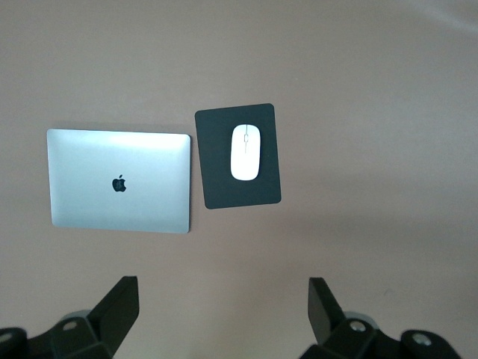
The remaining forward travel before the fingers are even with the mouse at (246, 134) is 43.1 cm.
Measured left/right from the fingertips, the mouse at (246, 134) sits 2.0 cm right.
